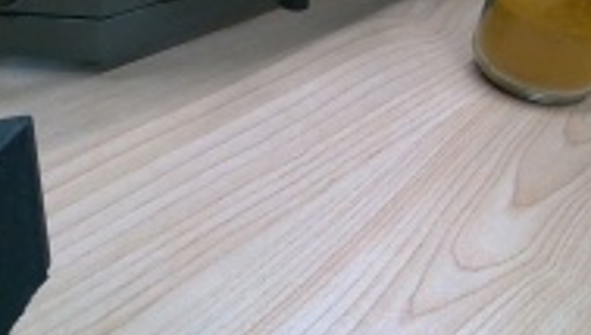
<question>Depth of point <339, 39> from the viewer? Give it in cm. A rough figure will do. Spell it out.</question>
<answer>thirty-five centimetres</answer>
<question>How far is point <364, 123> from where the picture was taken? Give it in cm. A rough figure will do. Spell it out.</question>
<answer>twenty-nine centimetres</answer>
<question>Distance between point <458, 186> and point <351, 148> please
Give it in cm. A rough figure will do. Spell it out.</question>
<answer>four centimetres</answer>
